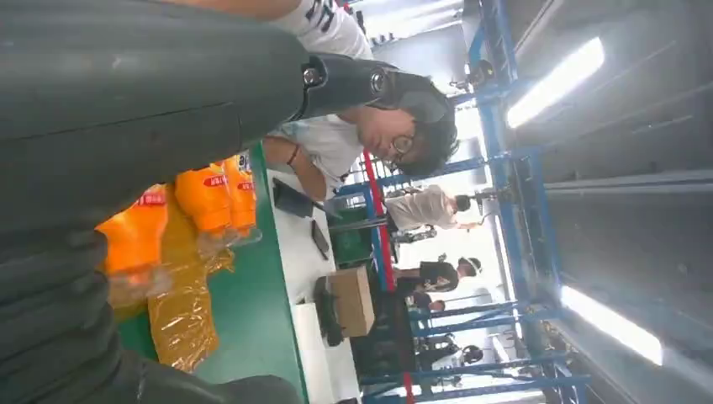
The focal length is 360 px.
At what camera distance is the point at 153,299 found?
1.403 ft

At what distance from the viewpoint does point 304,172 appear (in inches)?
40.31
